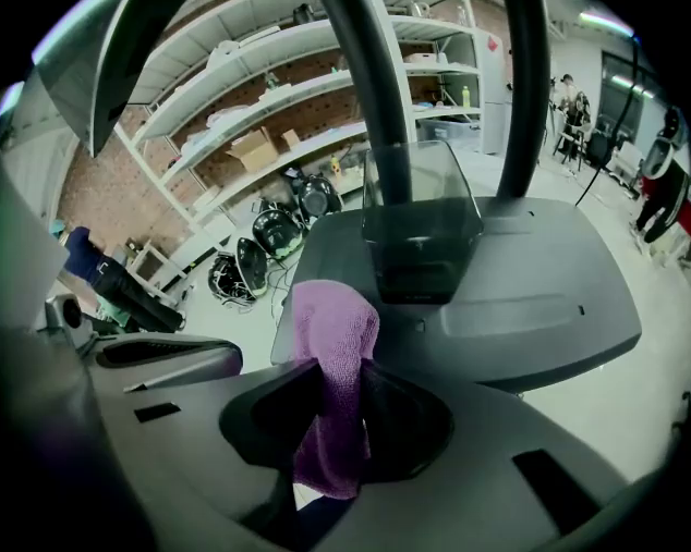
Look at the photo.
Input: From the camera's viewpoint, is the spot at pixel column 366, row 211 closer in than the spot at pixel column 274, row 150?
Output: Yep.
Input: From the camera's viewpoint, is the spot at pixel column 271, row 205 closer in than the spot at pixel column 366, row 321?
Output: Nope.
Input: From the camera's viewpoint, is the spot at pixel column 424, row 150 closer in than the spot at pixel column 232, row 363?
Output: Nope.
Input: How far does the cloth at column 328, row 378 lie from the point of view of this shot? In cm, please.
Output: Roughly 8.5 cm.
